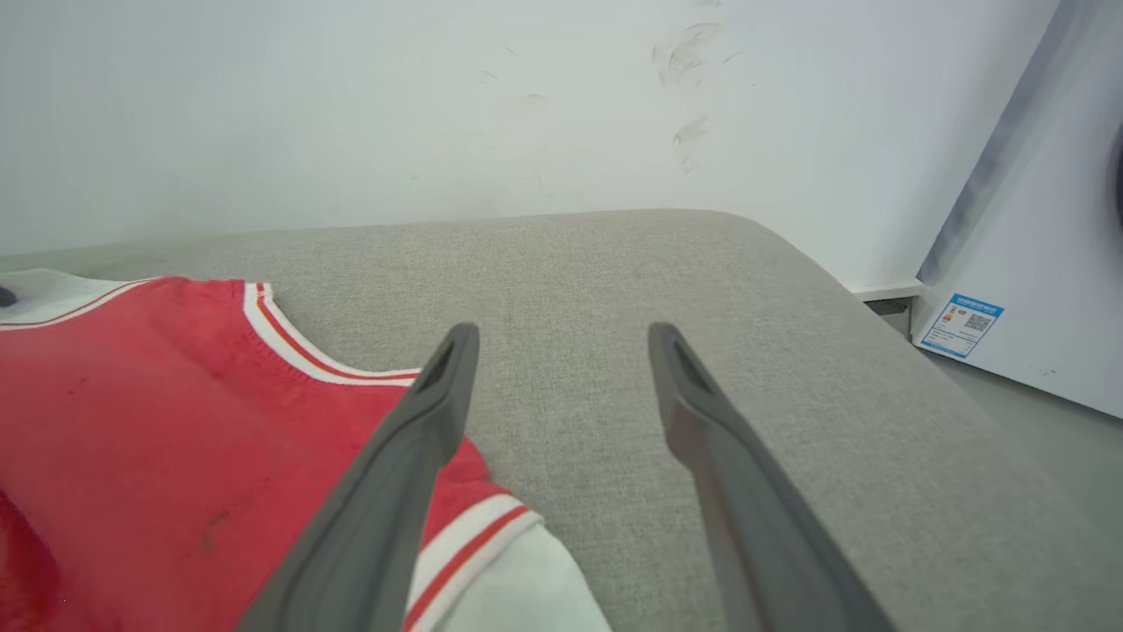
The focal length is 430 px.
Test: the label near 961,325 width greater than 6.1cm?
Yes
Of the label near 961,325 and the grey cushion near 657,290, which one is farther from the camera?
The label
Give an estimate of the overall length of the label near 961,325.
Approx. 4.2in
